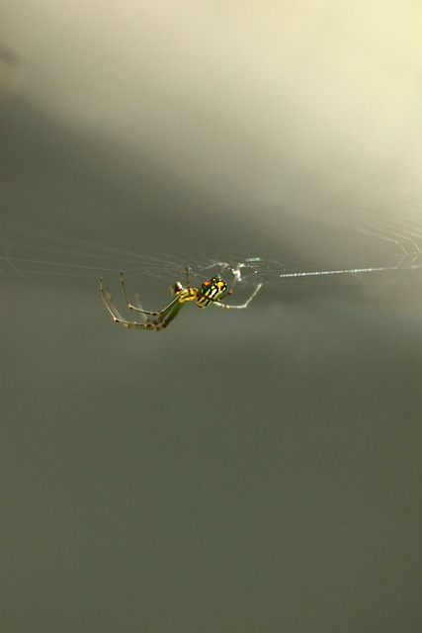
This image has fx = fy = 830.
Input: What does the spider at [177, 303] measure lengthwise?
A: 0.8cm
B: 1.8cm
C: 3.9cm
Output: B
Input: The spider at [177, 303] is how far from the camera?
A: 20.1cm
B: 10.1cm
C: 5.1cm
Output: B
